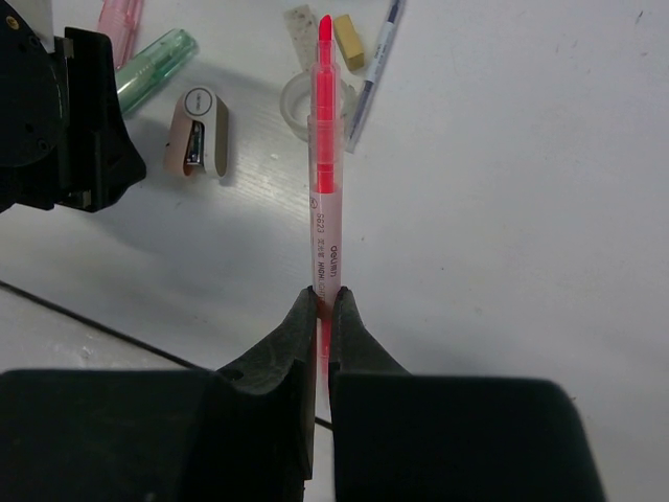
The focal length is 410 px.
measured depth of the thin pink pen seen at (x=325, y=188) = 120mm
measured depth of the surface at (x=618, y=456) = 292mm
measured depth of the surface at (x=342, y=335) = 99mm
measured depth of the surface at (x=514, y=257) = 302mm
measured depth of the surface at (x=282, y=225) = 312mm
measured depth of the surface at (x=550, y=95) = 306mm
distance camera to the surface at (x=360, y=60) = 302mm
